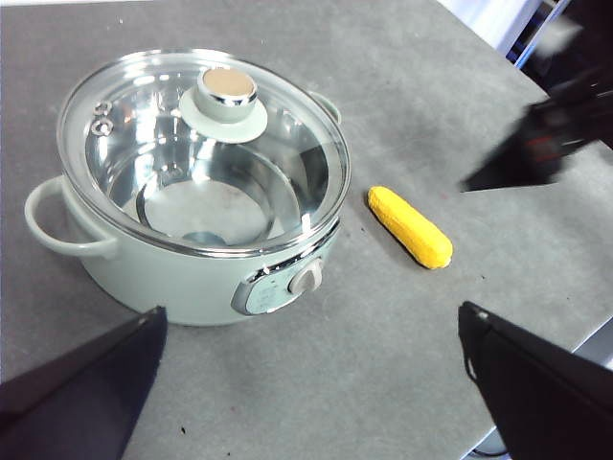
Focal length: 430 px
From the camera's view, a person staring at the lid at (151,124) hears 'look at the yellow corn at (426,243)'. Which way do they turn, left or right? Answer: right
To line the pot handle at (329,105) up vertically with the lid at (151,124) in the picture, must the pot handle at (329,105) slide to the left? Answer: yes
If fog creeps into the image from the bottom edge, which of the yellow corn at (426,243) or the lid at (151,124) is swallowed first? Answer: the yellow corn
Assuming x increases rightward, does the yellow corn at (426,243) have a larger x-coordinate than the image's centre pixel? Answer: yes
